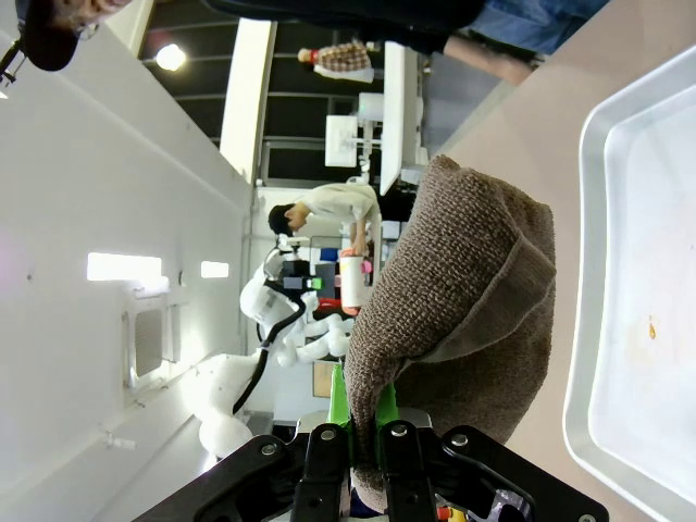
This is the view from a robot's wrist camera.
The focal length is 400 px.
1. how far away is the spot at pixel 451,231 from the camera in this shot
12.3 cm
2. how about the spot at pixel 485,394, is it farther than 9 cm from the camera
yes
3. i need the depth for the spot at pixel 301,160
545.0 cm
4. Tell me how far into the scene the spot at pixel 533,495 sits, measured from the camera.
7.9 cm
5. Is the separation between the spot at pixel 368,454 and the camera under 5 cm?
no
